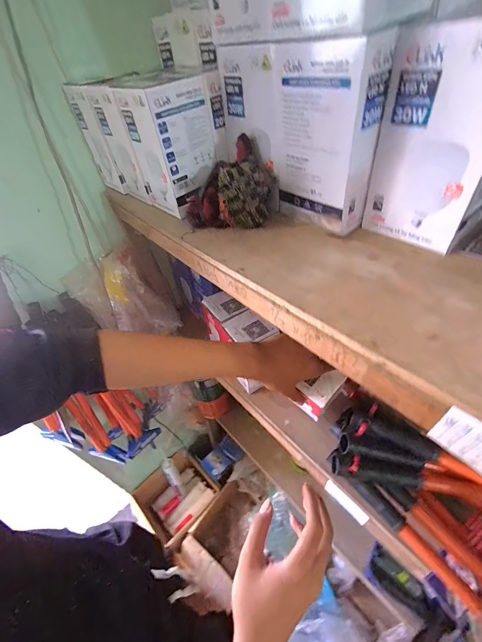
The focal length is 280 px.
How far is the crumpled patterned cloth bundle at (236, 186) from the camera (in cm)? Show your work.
Edges: (242, 133), (243, 228)
True span ~ 12.8 cm
Span in pixels = sqrt((243 - 242)**2 + (228 - 133)**2) = 95 px
Depth = focal length * true span / span in pixels = 280 * 12.8 / 95 = 37.7 cm
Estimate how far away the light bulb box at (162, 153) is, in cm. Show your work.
Edges: (130, 77), (182, 217)
True span ~ 21.1 cm
Span in pixels = sqrt((182 - 130)**2 + (217 - 77)**2) = 149 px
Depth = focal length * true span / span in pixels = 280 * 21.1 / 149 = 39.7 cm
